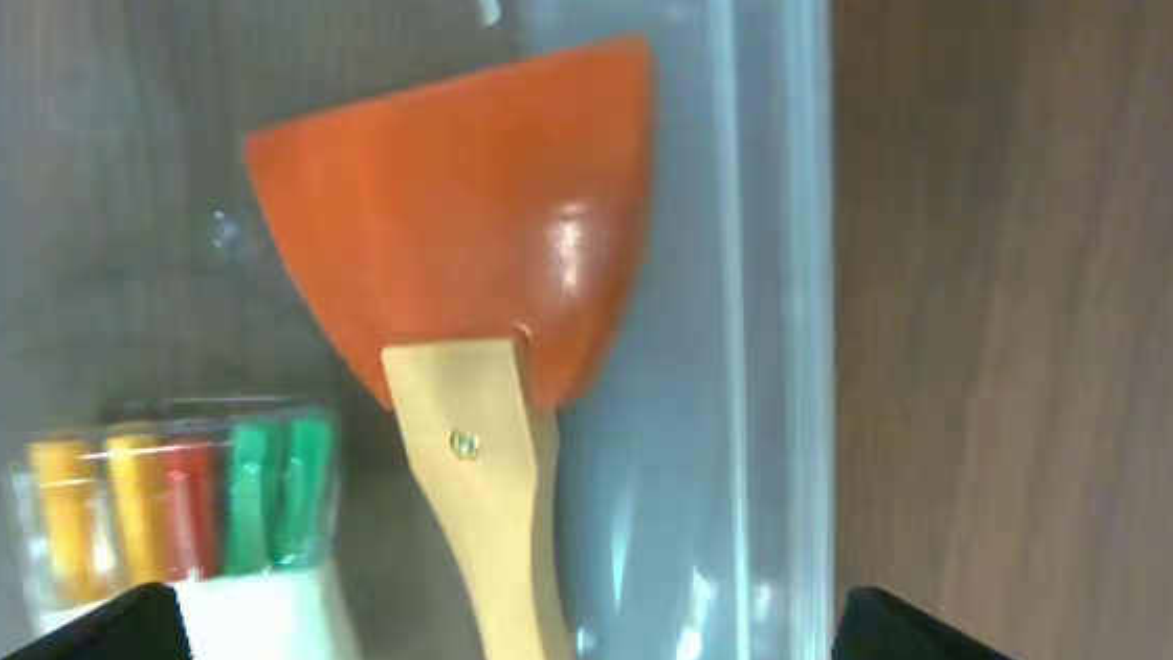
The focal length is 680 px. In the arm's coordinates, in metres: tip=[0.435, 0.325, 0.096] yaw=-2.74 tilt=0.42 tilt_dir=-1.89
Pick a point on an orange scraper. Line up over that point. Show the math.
Orange scraper: at (468, 195)
Going straight down, the gripper lands at: (422, 485)
Offset right in the picture ≈ 0.008 m
Offset up in the picture ≈ 0.066 m
Picture right, in the arm's axes = (cos(yaw), sin(yaw)) = (cos(-2.74), sin(-2.74)) = (-0.920, -0.391)
Picture up, in the arm's axes = (-sin(yaw), cos(yaw)) = (0.391, -0.920)
Move = offset right × picture right + offset up × picture up = 0.008 × (-0.920, -0.391) + 0.066 × (0.391, -0.920) = (0.018, -0.064) m
Goal = tip + move = (0.435, 0.325) + (0.018, -0.064) = (0.453, 0.261) m
Length of the move = √(0.018² + (-0.064)²) = 0.066 m
Lined up before moving (within 0.02 m)? 0.066 ≥ 0.02, so no
